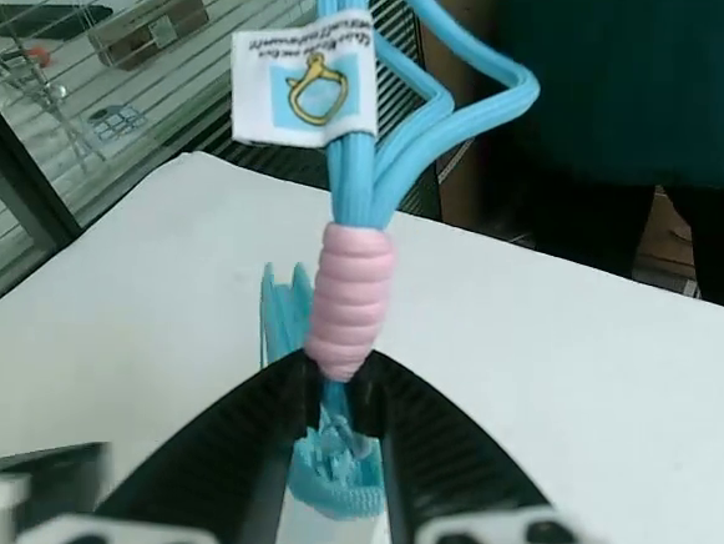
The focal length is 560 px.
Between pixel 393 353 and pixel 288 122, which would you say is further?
pixel 393 353

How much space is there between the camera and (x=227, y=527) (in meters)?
0.082

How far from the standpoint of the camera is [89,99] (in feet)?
2.300

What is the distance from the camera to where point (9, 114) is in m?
0.629

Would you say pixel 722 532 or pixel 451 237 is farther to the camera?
pixel 451 237

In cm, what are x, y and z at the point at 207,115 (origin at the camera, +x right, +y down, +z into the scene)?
(-22.9, -23.1, 84.0)

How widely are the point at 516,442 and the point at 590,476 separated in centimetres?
5.1

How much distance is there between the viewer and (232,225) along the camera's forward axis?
622mm

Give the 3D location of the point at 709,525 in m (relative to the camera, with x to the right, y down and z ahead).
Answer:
(0.214, 0.156, 0.342)

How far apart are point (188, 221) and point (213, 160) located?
0.112 metres

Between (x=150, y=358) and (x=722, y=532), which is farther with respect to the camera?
(x=150, y=358)

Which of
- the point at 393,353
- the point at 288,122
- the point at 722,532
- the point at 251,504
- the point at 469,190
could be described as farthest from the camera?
the point at 469,190

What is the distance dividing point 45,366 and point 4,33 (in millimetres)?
361

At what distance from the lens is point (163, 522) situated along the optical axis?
0.262 ft

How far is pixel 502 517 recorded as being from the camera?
3.16 inches

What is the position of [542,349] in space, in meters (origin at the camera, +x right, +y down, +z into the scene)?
(0.144, 0.062, 0.447)

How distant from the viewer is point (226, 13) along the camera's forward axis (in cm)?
83.0

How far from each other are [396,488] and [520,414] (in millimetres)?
348

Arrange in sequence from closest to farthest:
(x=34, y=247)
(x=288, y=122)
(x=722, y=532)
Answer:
(x=288, y=122) → (x=722, y=532) → (x=34, y=247)

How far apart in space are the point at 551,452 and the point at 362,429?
0.310 m

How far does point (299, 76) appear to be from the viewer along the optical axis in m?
0.130

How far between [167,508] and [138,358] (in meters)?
0.471

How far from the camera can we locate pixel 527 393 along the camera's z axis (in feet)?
1.389
